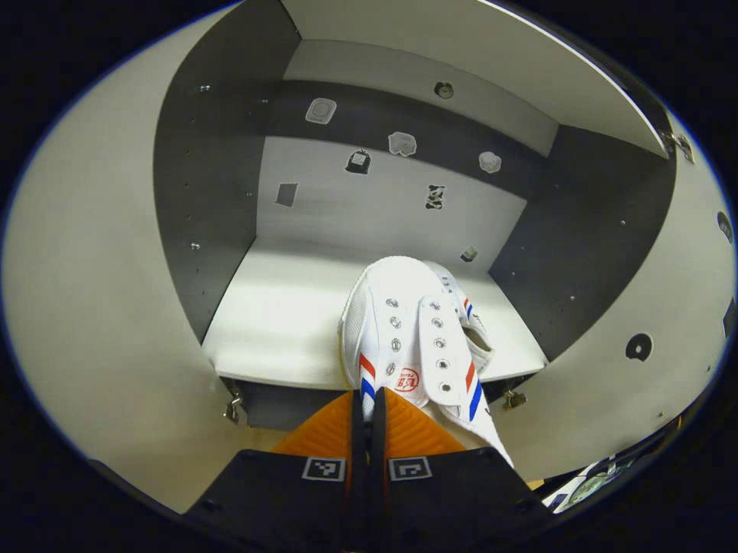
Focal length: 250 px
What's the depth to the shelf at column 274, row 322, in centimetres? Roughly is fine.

28

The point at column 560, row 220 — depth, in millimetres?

323

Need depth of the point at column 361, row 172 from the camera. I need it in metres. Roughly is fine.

0.36

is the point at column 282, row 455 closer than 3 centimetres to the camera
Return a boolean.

False

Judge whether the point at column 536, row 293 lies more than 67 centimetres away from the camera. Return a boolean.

False

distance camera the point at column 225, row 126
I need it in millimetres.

169

